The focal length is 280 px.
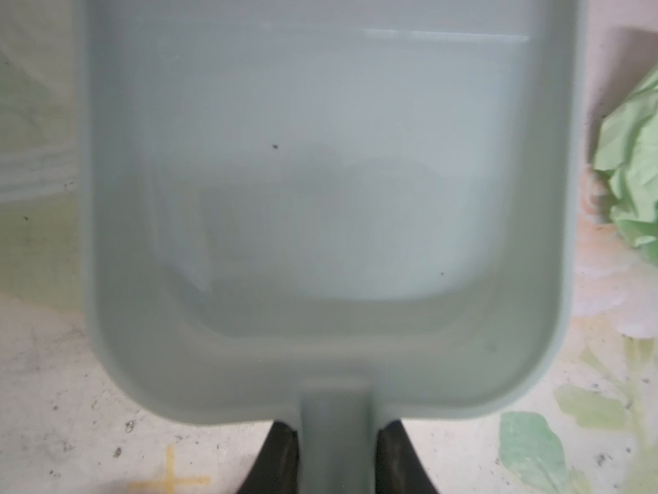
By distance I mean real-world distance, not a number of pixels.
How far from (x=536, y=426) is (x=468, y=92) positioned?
0.511 feet

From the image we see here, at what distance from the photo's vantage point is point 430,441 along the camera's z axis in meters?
0.140

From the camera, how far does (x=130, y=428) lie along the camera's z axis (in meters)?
0.128

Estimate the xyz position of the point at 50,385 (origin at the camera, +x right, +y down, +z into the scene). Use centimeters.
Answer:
(-11.5, 5.4, 12.5)

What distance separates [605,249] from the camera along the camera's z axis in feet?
0.467

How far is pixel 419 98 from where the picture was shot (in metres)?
0.109

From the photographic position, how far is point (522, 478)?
146 millimetres

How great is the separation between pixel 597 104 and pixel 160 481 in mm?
264

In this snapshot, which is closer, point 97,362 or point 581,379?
point 97,362

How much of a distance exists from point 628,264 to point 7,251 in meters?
0.287

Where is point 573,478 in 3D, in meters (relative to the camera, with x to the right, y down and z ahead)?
(0.127, 0.112, 0.149)

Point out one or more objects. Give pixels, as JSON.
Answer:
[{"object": "grey-blue dustpan", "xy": [328, 189]}]

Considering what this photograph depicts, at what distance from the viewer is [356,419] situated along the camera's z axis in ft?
0.247

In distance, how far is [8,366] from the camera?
0.123 metres

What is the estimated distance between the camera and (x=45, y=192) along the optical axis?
12.0 centimetres

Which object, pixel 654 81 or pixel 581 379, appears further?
pixel 581 379

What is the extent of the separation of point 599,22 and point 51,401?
0.980 feet
